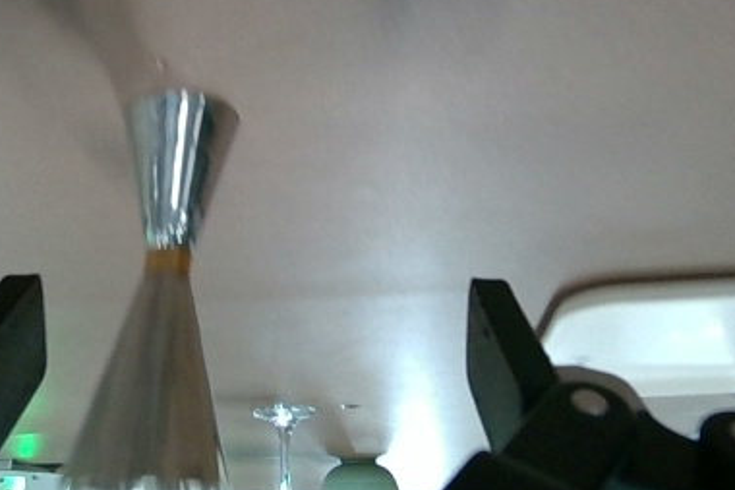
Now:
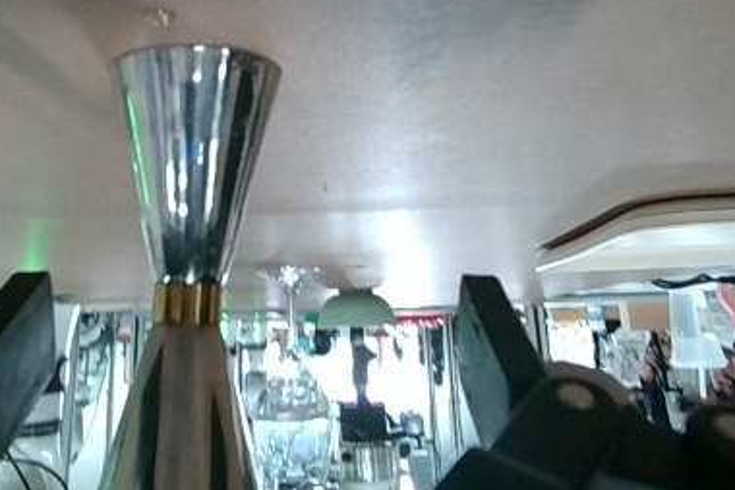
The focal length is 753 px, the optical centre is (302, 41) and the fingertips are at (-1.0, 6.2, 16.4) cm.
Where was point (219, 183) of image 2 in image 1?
[196, 186]
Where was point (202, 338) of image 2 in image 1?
[180, 284]
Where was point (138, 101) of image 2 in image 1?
[140, 131]
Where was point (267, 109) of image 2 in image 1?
[233, 143]
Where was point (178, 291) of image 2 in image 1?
[158, 258]
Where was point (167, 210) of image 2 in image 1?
[156, 201]
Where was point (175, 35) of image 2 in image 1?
[168, 83]
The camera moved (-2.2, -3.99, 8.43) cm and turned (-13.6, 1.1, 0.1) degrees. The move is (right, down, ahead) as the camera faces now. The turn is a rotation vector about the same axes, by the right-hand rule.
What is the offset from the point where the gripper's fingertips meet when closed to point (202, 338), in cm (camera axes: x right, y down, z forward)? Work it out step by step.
Match in image 1: (180, 284)
Lens distortion: small
Corrected for the turn = (180, 284) rotated by (13.6, -1.1, -0.1) degrees = (171, 98)
Disparity in y = 98 - 338 = -240 px
Pixels from centre = 98 - 41 = 57 px
Depth = (focal length * move down - pixels from centre * move ahead) / disparity = (753 * (-3.99) - 57 * 8.43) / (-240) = (-3004.47 - 480.51) / (-240) = -3484.98 / (-240) = 14.5 cm
Right of the camera = (x - centre x) * depth / focal length = (202 - 302) * 14.5 / 753 = -1.9 cm
Down from the camera = (y - centre y) * depth / focal length = (338 - 41) * 14.5 / 753 = 5.7 cm
Offset = (right, down, depth) - fingertips = (-1.9, 5.7, 14.5) - (-1.0, 6.2, 16.4) = (-0.9, -0.5, -1.9) cm
Is that point where the fingertips would close? yes
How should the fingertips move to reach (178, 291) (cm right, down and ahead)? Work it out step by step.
Match in image 1: (158, 258)
Lens distortion: small
Corrected for the turn = (158, 258) rotated by (13.6, -1.1, -0.1) degrees = (149, 74)
Disparity in y = 74 - 291 = -217 px
Pixels from centre = 74 - 41 = 33 px
Depth = (focal length * move down - pixels from centre * move ahead) / disparity = (753 * (-3.99) - 33 * 8.43) / (-217) = (-3004.47 - 278.19) / (-217) = -3282.66 / (-217) = 15.1 cm
Right of the camera = (x - centre x) * depth / focal length = (178 - 302) * 15.1 / 753 = -2.5 cm
Down from the camera = (y - centre y) * depth / focal length = (291 - 41) * 15.1 / 753 = 5.0 cm
Offset = (right, down, depth) - fingertips = (-2.5, 5.0, 15.1) - (-1.0, 6.2, 16.4) = (-1.5, -1.2, -1.3) cm
Is that point where the fingertips would close? maybe
